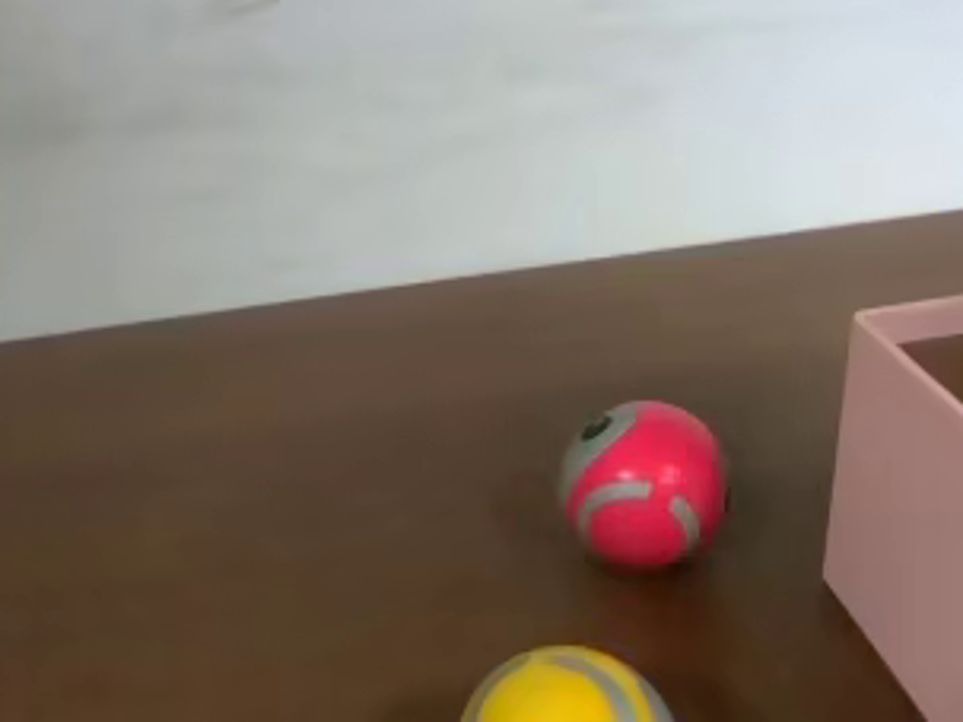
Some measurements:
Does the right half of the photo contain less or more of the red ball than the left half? More.
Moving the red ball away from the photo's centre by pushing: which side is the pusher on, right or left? Left.
